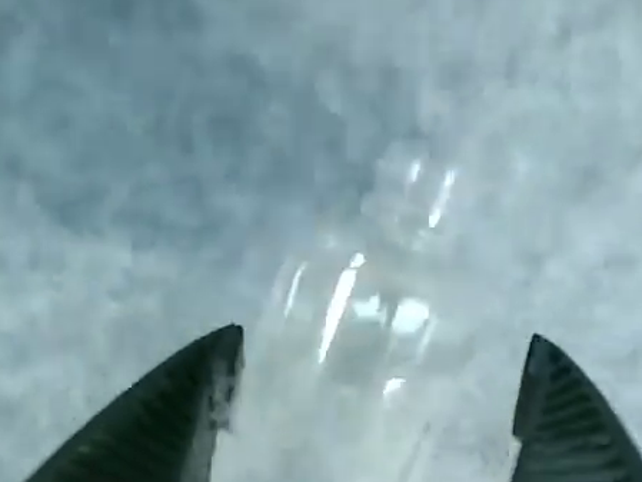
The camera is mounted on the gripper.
The range from the camera to the point at (125, 57) is 12.5 centimetres.
From where the picture was taken, the point at (419, 119) is about 13.3 centimetres away.
The image puts the point at (79, 47) at a depth of 12.4 centimetres.
Straight-line distance, the point at (125, 57) to the point at (188, 178): 2.7 centimetres.
The depth of the point at (252, 37) is 12.5 centimetres.
From where the picture was taken, the point at (388, 364) is about 15.4 centimetres away.
Measured point to point, the point at (388, 364) and the point at (448, 375) are 1.5 centimetres apart.
The camera is separated from the point at (448, 375) by 15.6 centimetres.
